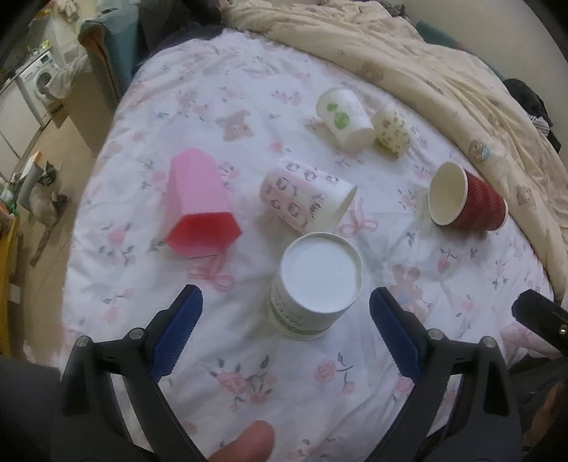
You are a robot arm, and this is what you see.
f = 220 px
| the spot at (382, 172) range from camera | 28 centimeters |
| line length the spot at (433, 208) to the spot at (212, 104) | 37 centimeters |
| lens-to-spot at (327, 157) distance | 28 centimeters |
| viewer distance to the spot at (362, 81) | 39 centimeters |
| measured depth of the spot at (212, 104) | 30 centimeters |
